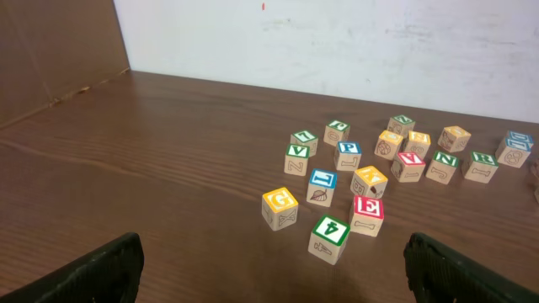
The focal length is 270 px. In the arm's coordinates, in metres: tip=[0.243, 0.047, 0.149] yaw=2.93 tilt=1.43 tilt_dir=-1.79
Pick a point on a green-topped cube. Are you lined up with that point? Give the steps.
Green-topped cube: at (330, 229)
Going straight down, the gripper lands: below the picture
Error right in the picture ≈ 0.065 m
Error up in the picture ≈ 0.117 m
Picture right, in the arm's axes = (cos(yaw), sin(yaw)) = (cos(2.93), sin(2.93)) = (-0.978, 0.210)
Picture up, in the arm's axes = (-sin(yaw), cos(yaw)) = (-0.210, -0.978)
Move = error right · picture right + error up · picture up = 0.065 · (-0.978, 0.210) + 0.117 · (-0.210, -0.978) = (-0.088, -0.101) m
Goal = tip + move = (0.243, 0.047) + (-0.088, -0.101) = (0.155, -0.054) m
Length of the move = √((-0.088)² + (-0.101)²) = 0.134 m
Lined up (within 0.02 m)? 0.134 ≥ 0.02, so no
